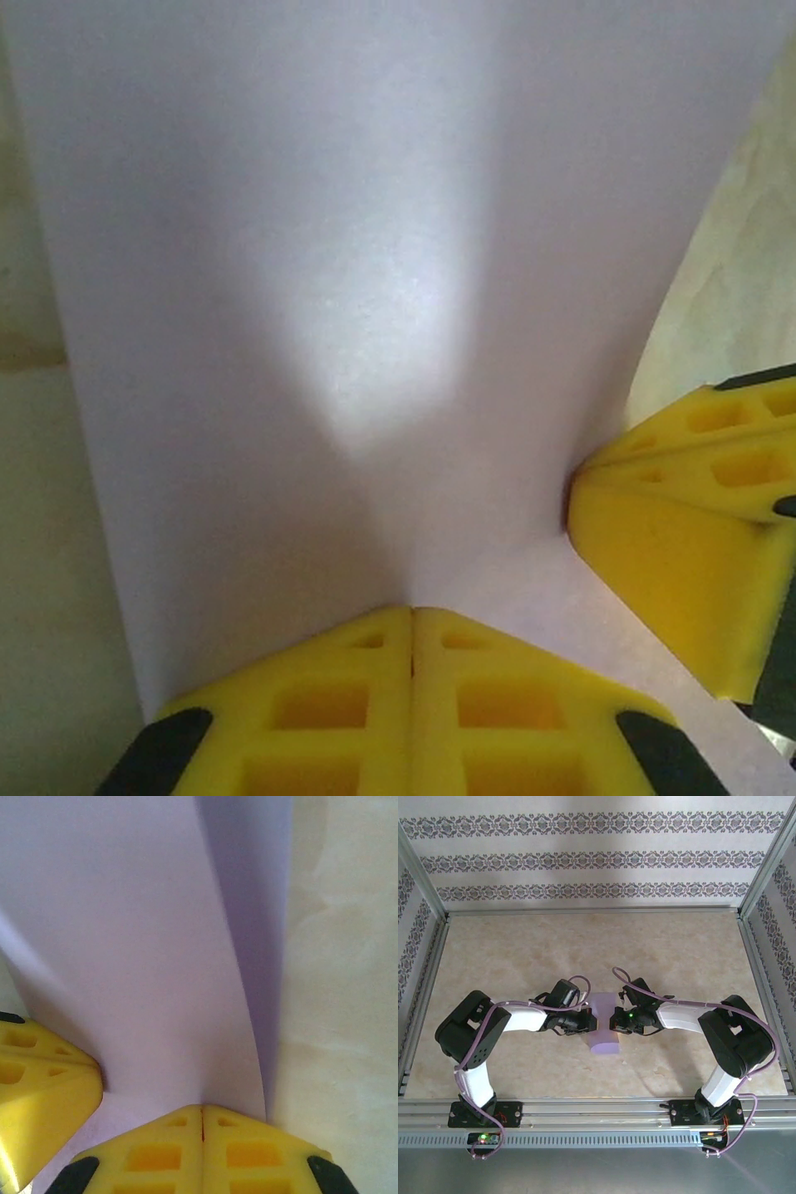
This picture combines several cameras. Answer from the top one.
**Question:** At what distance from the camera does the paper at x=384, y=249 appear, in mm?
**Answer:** 79 millimetres.

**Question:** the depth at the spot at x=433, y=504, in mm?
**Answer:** 93 millimetres.

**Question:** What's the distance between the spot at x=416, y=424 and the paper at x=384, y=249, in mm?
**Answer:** 24 millimetres.

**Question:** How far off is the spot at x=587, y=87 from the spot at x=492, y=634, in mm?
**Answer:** 82 millimetres.

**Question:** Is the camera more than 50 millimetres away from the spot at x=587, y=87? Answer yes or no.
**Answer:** Yes.

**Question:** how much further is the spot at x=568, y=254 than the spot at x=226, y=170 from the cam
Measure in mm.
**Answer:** 41 millimetres.

